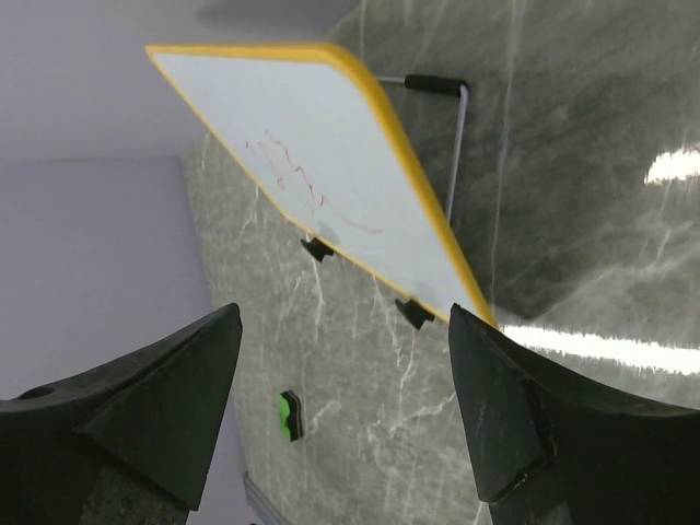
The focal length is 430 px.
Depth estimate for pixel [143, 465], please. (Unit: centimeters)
8.3 cm
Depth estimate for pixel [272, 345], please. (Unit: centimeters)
65.8 cm
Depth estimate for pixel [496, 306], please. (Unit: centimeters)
30.0 cm
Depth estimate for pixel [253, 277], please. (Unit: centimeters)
66.6 cm
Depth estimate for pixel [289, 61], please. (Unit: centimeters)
17.0 cm
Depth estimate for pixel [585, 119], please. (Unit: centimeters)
22.7 cm
